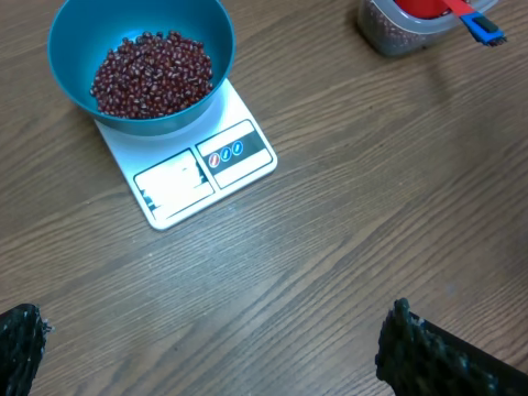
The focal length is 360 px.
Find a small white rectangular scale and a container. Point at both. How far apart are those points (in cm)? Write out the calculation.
Small white rectangular scale: at (186, 166), depth: about 37.3 cm
Container: at (396, 32), depth: about 39.9 cm
Gap in the image plane: about 28.0 cm
Depth gap = 39.9 - 37.3 = 2.6 cm
Straight-line distance = sqrt(gap in the image plane^2 + depth gap^2) = sqrt(28.0^2 + 2.6^2) = 28.1 cm
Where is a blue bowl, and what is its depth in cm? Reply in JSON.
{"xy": [92, 22], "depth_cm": 35.6}
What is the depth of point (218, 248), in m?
0.369
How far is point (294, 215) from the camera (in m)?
0.384
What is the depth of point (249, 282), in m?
0.360
